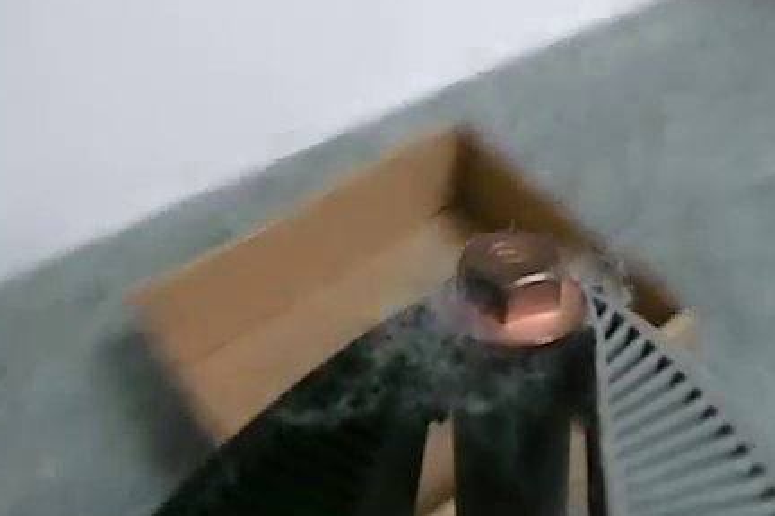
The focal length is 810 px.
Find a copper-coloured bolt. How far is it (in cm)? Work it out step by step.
Pixel: (528, 305)
Opposite edges: (496, 233), (545, 342)
Span in the image = sqrt((545 - 496)^2 + (342 - 233)^2) = 120 px
Actual span ≈ 1.8 cm
Distance = focal length * actual span / span in the image = 810 * 1.8 / 120 = 12.2 cm
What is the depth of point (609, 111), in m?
0.472
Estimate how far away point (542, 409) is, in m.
0.115
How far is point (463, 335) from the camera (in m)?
0.117
